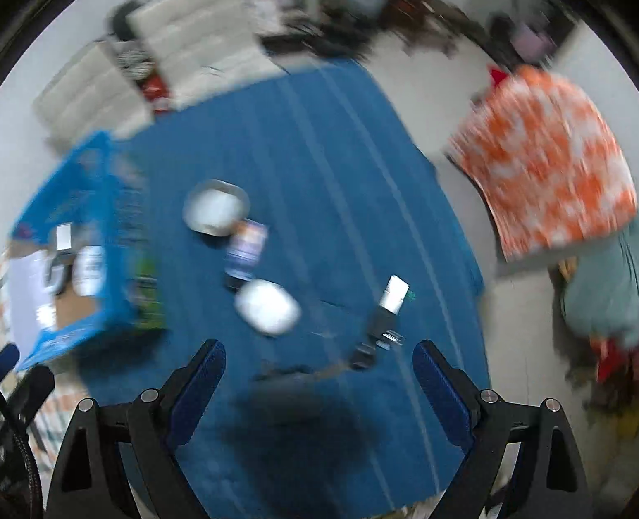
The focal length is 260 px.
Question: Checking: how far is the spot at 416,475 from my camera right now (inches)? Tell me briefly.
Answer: It's 9.6 inches away.

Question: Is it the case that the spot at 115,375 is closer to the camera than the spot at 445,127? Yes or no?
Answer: Yes

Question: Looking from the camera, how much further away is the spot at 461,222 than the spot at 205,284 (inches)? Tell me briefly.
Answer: 13.3 inches farther.

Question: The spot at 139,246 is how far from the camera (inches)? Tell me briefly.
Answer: Around 10.7 inches.

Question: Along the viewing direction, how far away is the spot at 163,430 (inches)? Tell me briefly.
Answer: That's 2.1 inches.

